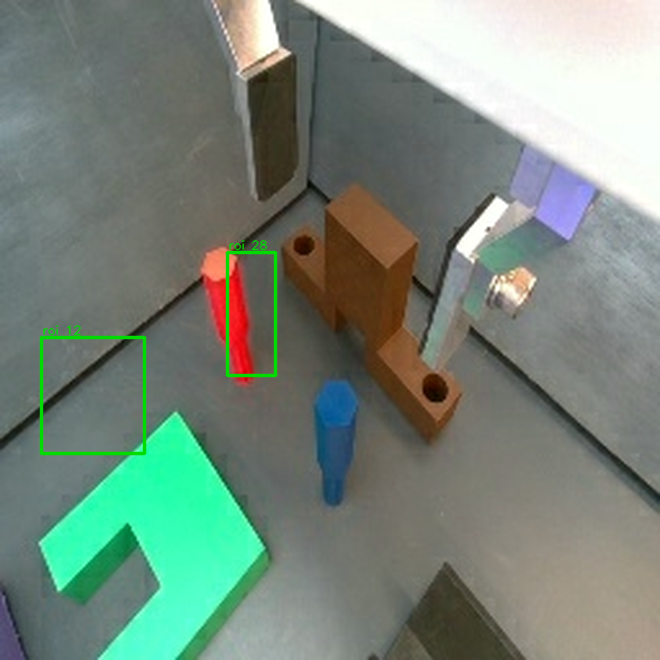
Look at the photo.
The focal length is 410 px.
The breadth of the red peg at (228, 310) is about 2.4 cm.
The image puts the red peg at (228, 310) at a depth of 26.8 cm.
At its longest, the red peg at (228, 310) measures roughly 9.6 cm.
